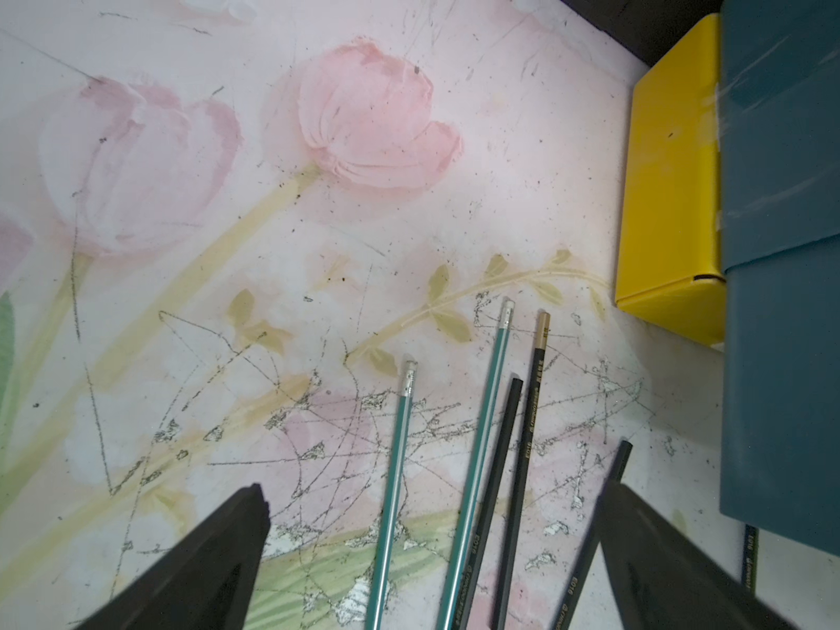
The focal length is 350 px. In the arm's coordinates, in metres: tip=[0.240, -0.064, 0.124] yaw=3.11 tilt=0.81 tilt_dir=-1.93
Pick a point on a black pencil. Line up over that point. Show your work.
Black pencil: at (469, 583)
Going straight down, the gripper lands at: (368, 461)
Gap right in the image: about 0.058 m
Gap up in the image: about -0.060 m
Image right, in the arm's axes = (cos(yaw), sin(yaw)) = (cos(3.11), sin(3.11)) = (-1.000, 0.032)
Image up, in the arm's axes = (-sin(yaw), cos(yaw)) = (-0.032, -1.000)
Move = gap right * image right + gap up * image up = 0.058 * (-1.000, 0.032) + (-0.060) * (-0.032, -1.000) = (-0.056, 0.062) m
New position = tip + move = (0.240, -0.064) + (-0.056, 0.062) = (0.184, -0.002) m
Distance to move = sqrt((-0.056)^2 + 0.062^2) = 0.084 m
Lined up before the move (within 0.02 m)? 0.084 >= 0.02, so no
